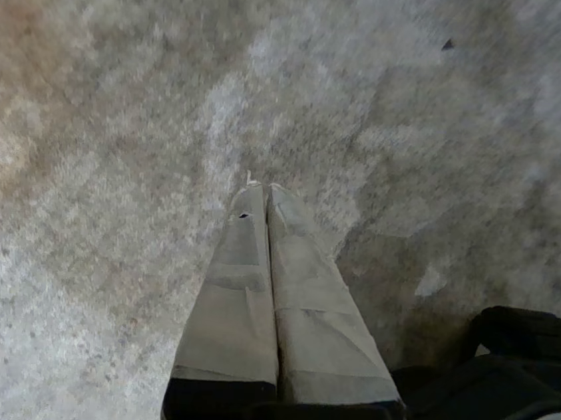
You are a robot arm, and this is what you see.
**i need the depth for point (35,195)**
~468 millimeters

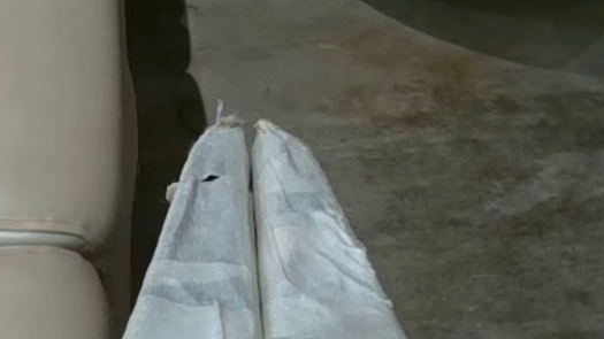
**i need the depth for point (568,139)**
~1174 millimeters

